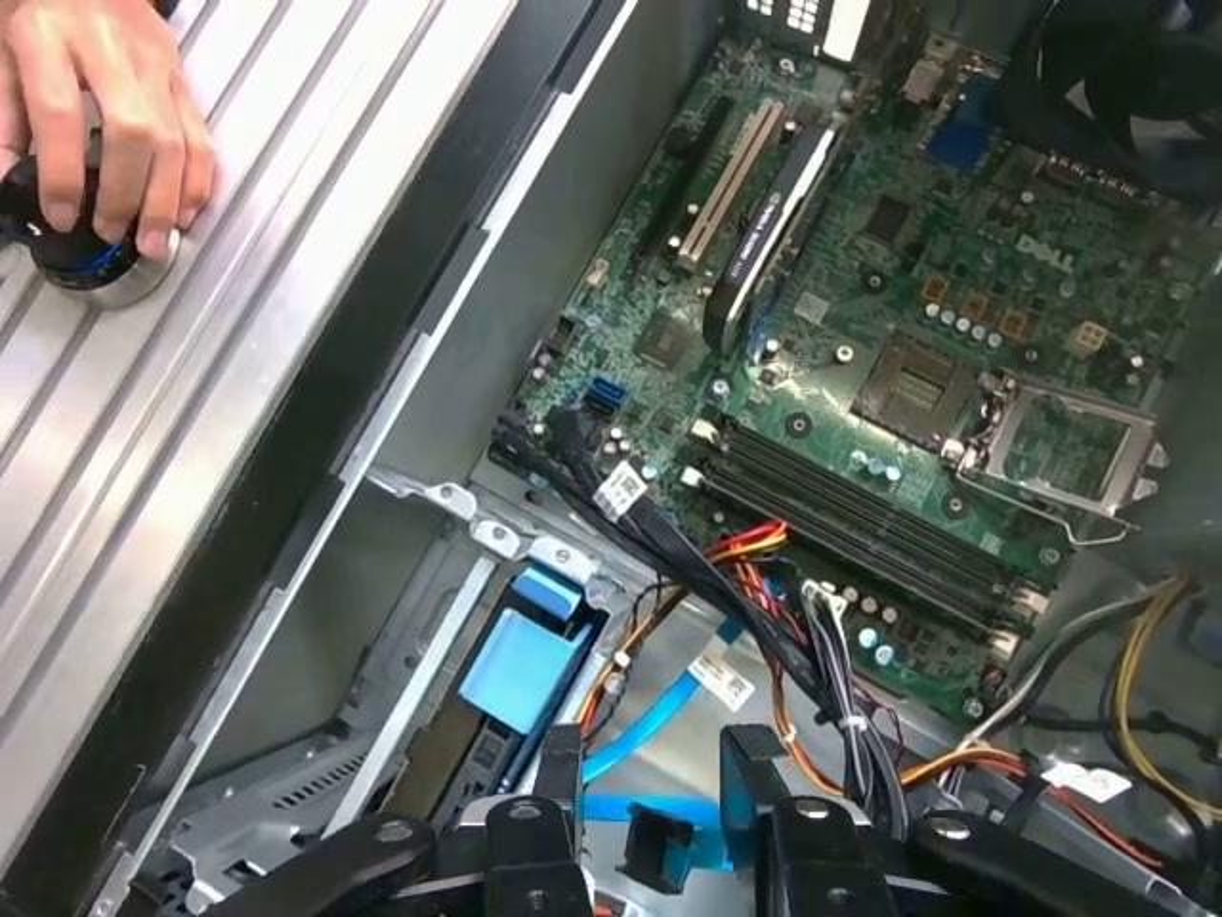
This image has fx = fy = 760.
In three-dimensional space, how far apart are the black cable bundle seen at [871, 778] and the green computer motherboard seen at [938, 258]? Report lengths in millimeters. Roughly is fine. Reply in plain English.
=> Roughly 226 mm in a straight line.
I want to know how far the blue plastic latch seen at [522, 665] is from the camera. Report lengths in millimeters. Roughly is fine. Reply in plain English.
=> I'd say 197 mm.
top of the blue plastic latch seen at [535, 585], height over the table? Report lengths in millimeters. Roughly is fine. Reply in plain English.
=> Its top is 159 mm up.
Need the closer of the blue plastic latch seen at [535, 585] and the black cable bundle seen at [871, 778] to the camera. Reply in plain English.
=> Pretty sure it's the blue plastic latch.
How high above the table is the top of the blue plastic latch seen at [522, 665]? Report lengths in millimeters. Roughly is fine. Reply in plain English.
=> Its top is 154 mm up.
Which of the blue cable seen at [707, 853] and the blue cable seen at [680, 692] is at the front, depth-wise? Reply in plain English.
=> The blue cable seen at [707, 853] is closer.
